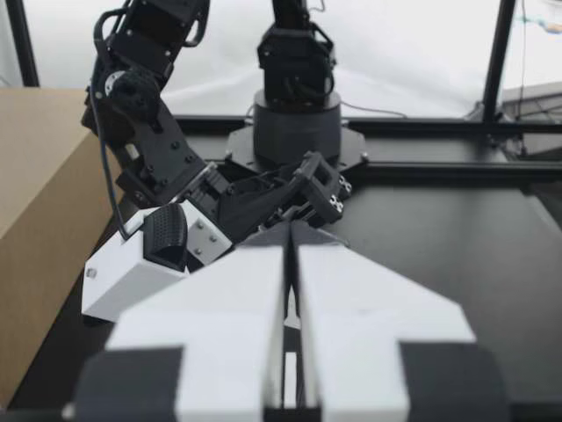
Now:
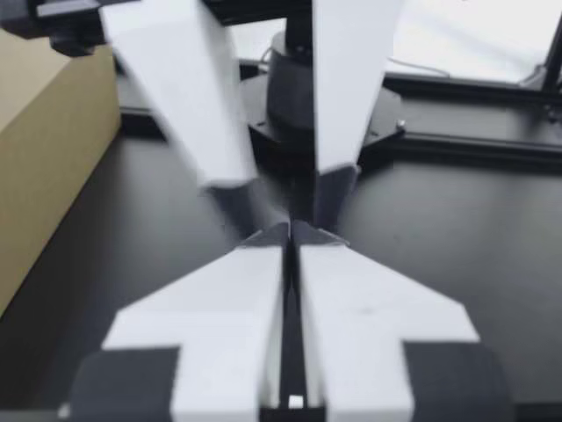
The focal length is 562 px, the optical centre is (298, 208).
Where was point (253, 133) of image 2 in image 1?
[244, 170]
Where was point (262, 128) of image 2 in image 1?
[252, 166]
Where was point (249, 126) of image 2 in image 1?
[240, 165]
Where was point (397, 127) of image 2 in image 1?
[361, 157]
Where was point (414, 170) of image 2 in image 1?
[377, 190]
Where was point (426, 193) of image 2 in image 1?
[388, 207]
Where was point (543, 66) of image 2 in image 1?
[481, 102]
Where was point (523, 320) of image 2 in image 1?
[466, 291]
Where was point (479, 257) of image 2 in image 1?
[432, 250]
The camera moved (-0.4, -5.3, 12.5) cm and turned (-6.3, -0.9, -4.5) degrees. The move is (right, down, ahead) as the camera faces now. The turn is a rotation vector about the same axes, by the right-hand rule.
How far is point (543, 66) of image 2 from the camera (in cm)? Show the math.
Same point in image 1: (481, 102)
Lens distortion: small
Without the rotation = (481, 102) rotated by (6.3, 0.9, 4.5) degrees = (506, 51)
Parallax in x = 506 - 543 = -37 px
Pixels from centre = 506 - 298 = 208 px
Depth = (focal length * move right - pixels from centre * move ahead) / parallax = (562 * (-0.4) - 208 * 12.5) / (-37) = (-224.8 - 2600) / (-37) = -2824.8 / (-37) = 76.3 cm
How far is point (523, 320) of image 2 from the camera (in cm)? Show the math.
Same point in image 1: (466, 291)
Lens distortion: small
Without the rotation = (466, 291) rotated by (6.3, 0.9, 4.5) degrees = (469, 242)
Parallax in y = 242 - 320 = -78 px
Pixels from centre = 242 - 208 = 34 px
Depth = (focal length * move down - pixels from centre * move ahead) / parallax = (562 * (-5.3) - 34 * 12.5) / (-78) = (-2978.6 - 425) / (-78) = -3403.6 / (-78) = 43.6 cm
